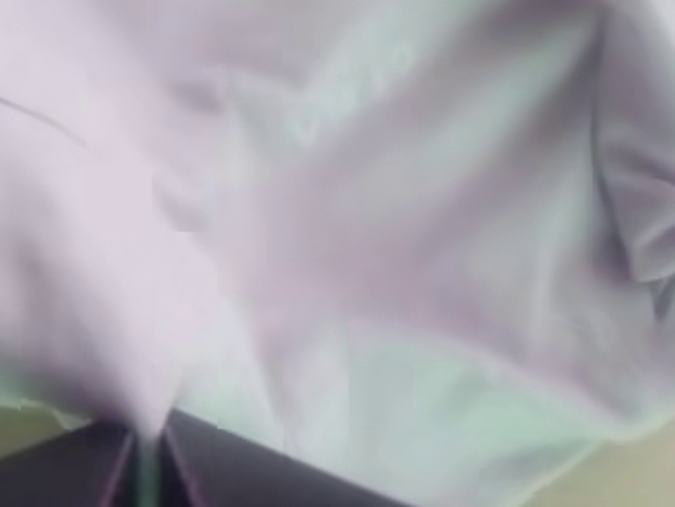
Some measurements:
> What distance separates point (282, 165) from the camera?
From where the picture was taken, point (282, 165) is about 20.6 centimetres away.
> Estimate the true distance between point (212, 214) and point (282, 165).
The Euclidean distance from point (212, 214) to point (282, 165) measures 2.7 centimetres.
> Judging from the image, how far is point (507, 313) from point (341, 257)?
The segment joining point (507, 313) and point (341, 257) has a length of 5.3 centimetres.
> How far is point (409, 286) to point (485, 335)?
Point (485, 335) lies at a distance from point (409, 286) of about 2.7 centimetres.
> I want to know how far point (585, 411) is from the camera.
The z-distance from the camera to point (585, 411) is 20.8 centimetres.
> What is the distance between the camera and point (341, 257)?
Point (341, 257) appears at a camera distance of 20.2 centimetres.
> For this image, determine the depth of point (507, 313).
The camera depth at point (507, 313) is 20.7 centimetres.
> Tell me if point (212, 214) is beyond 10 centimetres from the camera. True or false?
true
